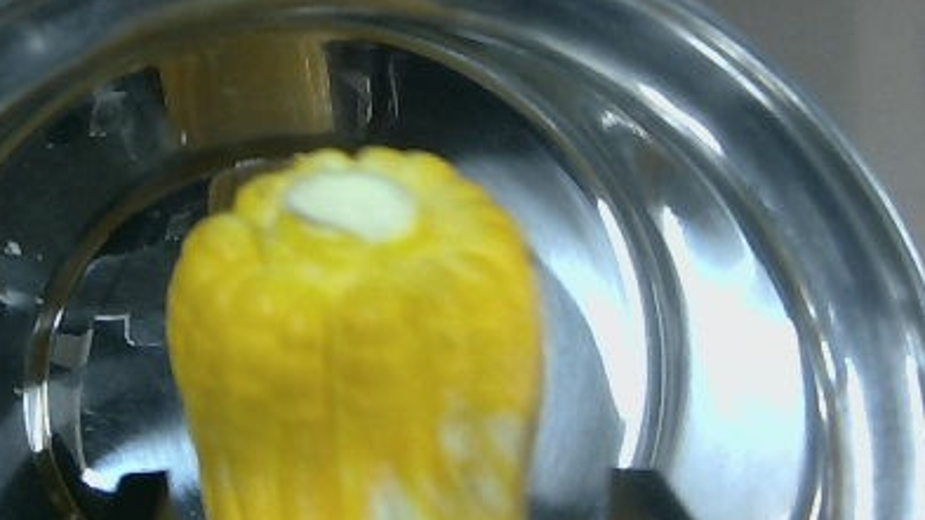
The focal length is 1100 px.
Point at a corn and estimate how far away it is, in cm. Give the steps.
Pixel: (354, 311)
Edges: (189, 421), (533, 421)
Span in the image = 533 − 189 = 344 px
Physical span ≈ 6.0 cm
Depth = focal length × physical span ÷ span in the image = 1100 × 6.0 ÷ 344 = 19.2 cm
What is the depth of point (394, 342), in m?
0.183
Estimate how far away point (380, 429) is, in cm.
18.2
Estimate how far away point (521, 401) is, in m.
0.191
